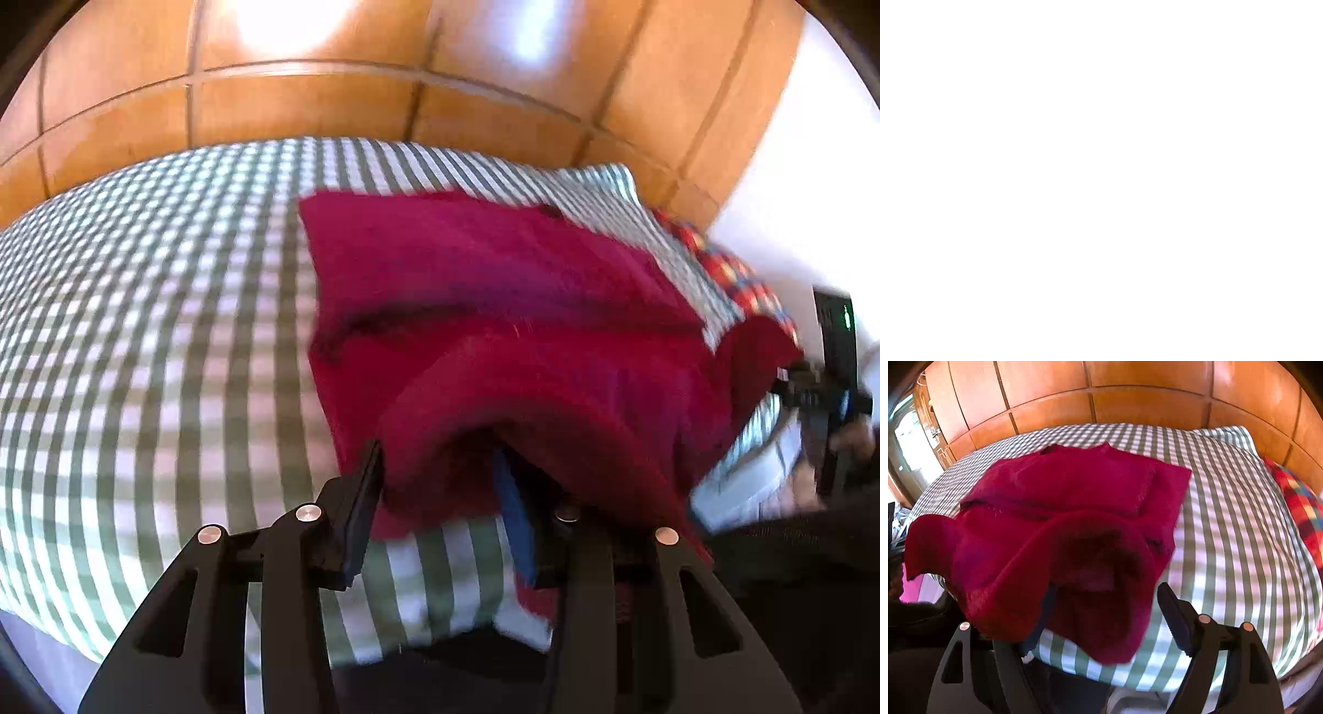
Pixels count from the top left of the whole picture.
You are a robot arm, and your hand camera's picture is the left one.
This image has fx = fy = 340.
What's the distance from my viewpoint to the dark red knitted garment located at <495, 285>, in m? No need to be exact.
0.24 m
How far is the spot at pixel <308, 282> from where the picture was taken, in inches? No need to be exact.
9 in
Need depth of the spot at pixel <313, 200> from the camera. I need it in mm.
290 mm
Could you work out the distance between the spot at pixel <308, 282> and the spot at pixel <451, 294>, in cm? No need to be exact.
11 cm
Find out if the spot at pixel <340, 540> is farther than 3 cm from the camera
yes
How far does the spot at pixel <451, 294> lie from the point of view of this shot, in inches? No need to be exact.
9 in
